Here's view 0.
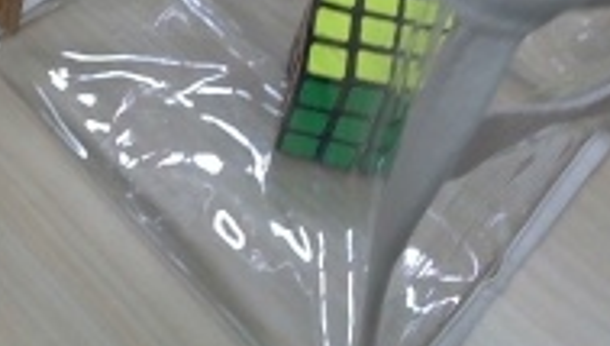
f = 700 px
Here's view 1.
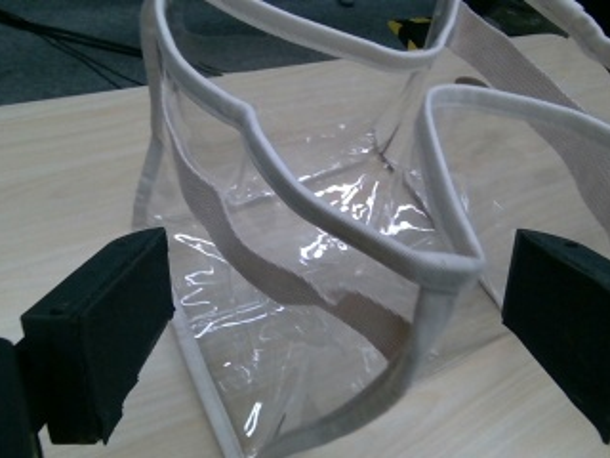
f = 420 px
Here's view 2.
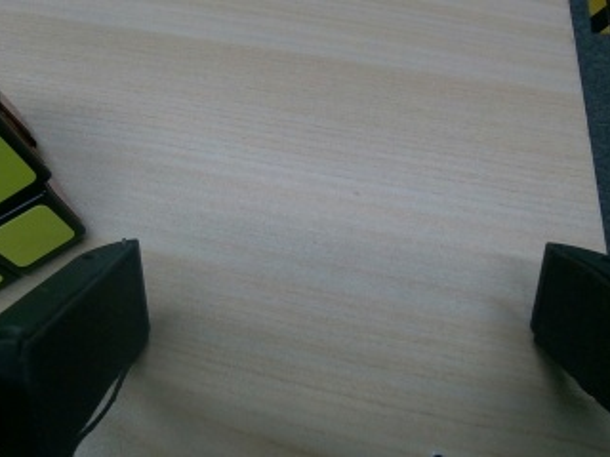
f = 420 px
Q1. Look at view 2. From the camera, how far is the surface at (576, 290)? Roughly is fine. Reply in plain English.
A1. The camera depth at the surface at (576, 290) is 0.07 meters.

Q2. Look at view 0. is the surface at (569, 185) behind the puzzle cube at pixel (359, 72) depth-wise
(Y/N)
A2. Y

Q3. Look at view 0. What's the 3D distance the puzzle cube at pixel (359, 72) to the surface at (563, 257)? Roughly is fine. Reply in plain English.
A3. The direct distance between the puzzle cube at pixel (359, 72) and the surface at (563, 257) works out to 0.13 meters.

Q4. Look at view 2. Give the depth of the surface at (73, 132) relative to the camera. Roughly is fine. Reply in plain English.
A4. Along the camera's viewing axis, the surface at (73, 132) is 0.13 meters out.

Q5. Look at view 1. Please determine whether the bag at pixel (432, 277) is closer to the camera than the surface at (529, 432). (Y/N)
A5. Y

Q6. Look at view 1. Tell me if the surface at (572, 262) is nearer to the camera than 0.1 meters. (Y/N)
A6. Y

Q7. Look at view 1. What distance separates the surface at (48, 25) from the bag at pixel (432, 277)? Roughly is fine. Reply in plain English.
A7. The distance separating the surface at (48, 25) and the bag at pixel (432, 277) is roughly 1.70 meters.

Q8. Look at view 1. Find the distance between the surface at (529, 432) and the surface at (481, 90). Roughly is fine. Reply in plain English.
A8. Going straight from the surface at (529, 432) to the surface at (481, 90) covers 0.25 meters.

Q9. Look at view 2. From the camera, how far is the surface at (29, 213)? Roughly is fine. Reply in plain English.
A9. From the lens, the surface at (29, 213) is about 0.09 meters away.

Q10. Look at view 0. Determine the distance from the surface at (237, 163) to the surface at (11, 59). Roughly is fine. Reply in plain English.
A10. The actual distance between the surface at (237, 163) and the surface at (11, 59) is close to 0.12 meters.

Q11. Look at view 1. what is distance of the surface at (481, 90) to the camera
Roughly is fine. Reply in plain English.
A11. The surface at (481, 90) lies at roughly 0.18 meters from the camera.

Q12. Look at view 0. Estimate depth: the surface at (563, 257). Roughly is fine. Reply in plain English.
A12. The range from the camera to the surface at (563, 257) is 0.31 meters.

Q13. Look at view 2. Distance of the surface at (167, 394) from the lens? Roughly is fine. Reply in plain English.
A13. The surface at (167, 394) is at a depth of 0.09 meters.

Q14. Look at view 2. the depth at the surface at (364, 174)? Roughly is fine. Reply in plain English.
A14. The z-distance from the camera to the surface at (364, 174) is 0.12 meters.

